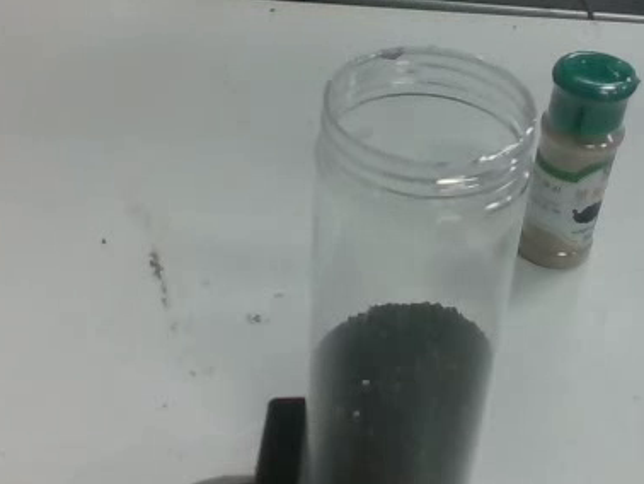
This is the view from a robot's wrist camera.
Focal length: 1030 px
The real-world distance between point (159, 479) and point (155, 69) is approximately 11.9 in.
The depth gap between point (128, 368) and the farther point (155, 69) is 7.2 in.
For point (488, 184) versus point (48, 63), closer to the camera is point (488, 184).
